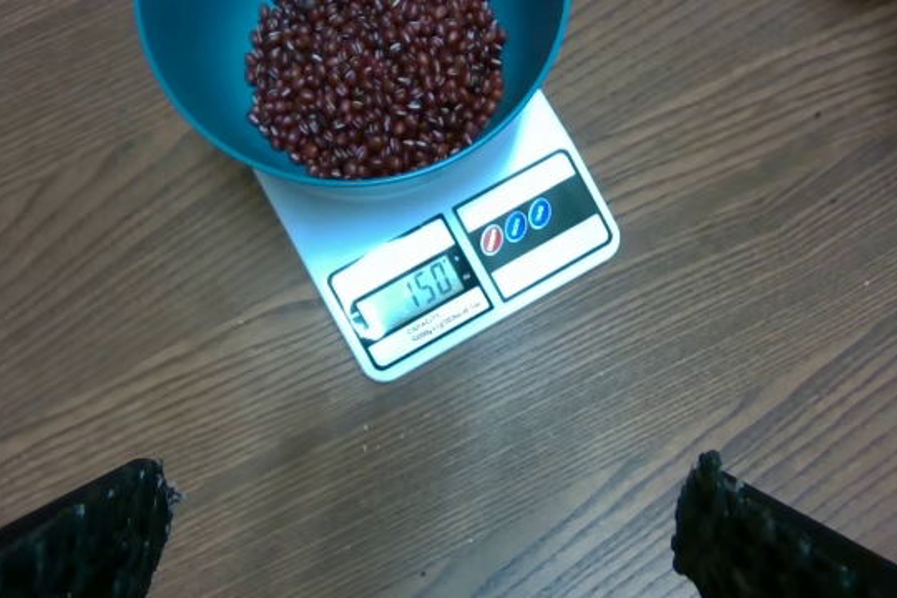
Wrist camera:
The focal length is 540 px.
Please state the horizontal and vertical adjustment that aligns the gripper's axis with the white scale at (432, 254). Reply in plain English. In the gripper's own frame, pointing the fingers straight at the white scale at (432, 254) calls for a shift of 0.001 m right and 0.029 m down.
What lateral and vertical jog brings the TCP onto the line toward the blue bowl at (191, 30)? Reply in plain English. The planar move that aligns the end effector with the blue bowl is 0.102 m left and 0.075 m up.
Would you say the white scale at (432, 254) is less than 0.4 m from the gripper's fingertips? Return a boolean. True
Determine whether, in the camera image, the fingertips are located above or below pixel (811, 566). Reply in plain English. The fingertips appear above pixel (811, 566) in the camera image.
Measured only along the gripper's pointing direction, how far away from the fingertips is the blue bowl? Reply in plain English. Along the tool axis, the blue bowl sits beyond the tool tip by 0.185 m.
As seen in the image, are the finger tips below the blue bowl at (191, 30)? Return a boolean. True.
